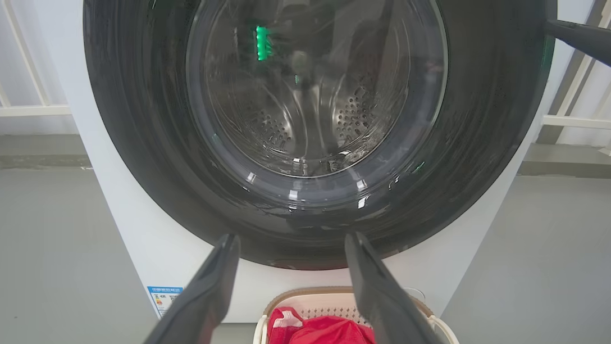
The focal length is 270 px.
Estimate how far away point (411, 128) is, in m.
0.341
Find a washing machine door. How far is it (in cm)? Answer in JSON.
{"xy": [320, 225], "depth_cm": 38.5}
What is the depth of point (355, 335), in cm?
39.6
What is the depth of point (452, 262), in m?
0.470
